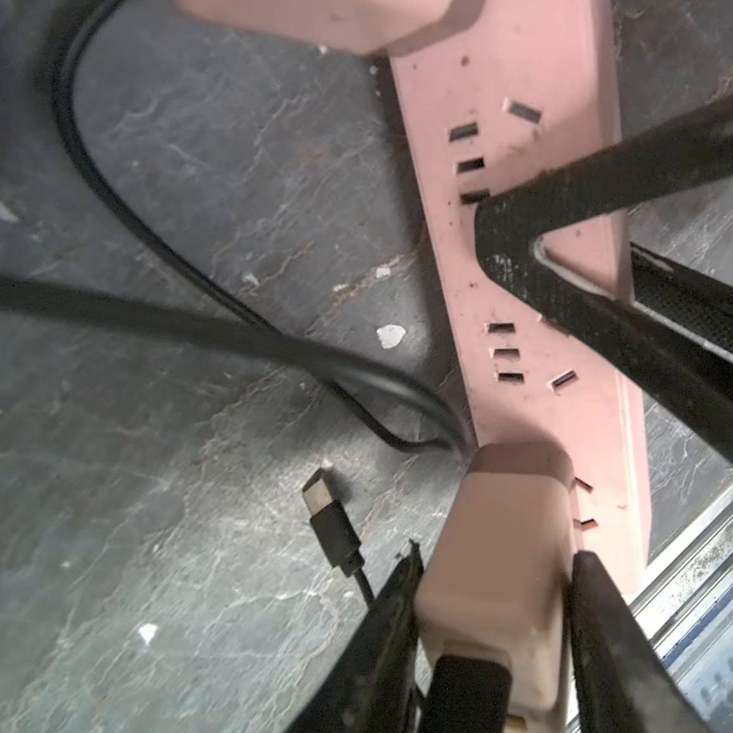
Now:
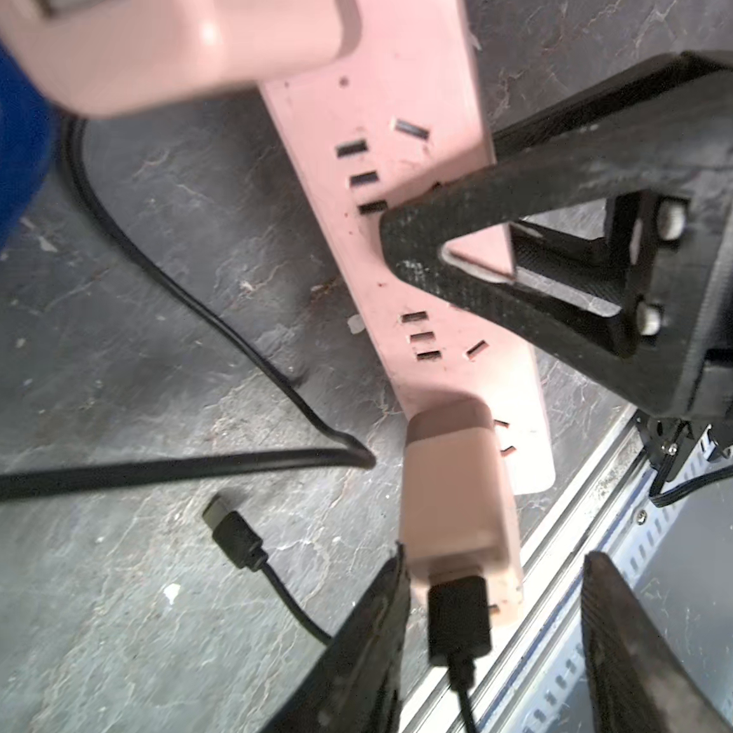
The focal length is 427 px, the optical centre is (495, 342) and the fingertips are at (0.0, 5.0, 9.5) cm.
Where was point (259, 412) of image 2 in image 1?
[260, 436]
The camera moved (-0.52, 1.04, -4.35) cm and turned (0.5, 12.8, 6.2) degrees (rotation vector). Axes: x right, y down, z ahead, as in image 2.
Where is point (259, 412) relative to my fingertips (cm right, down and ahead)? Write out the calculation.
Match in image 1: (260, 436)
Lens distortion: small
Corrected for the turn = (260, 436) rotated by (-0.5, -12.8, -6.2) degrees = (130, 491)
Shift in x = 130 - 259 = -129 px
Pixels from centre = 130 - 495 = -365 px
Depth = (focal length * move right - pixels from centre * move ahead) / shift = (427 * (-0.52) - (-365) * (-4.35)) / (-129) = (-222.04 - 1587.75) / (-129) = -1809.79 / (-129) = 14.0 cm
Right of the camera = (x - centre x) * depth / focal length = (259 - 495) * 14.0 / 427 = -7.7 cm
Down from the camera = (y - centre y) * depth / focal length = (412 - 342) * 14.0 / 427 = 2.3 cm
From the fingertips = (right, down, depth) - fingertips = (-7.7, 2.3, 14.0) - (0.0, 5.0, 9.5) = (-7.7, -2.7, 4.5) cm
Is that point where the fingertips would close? no
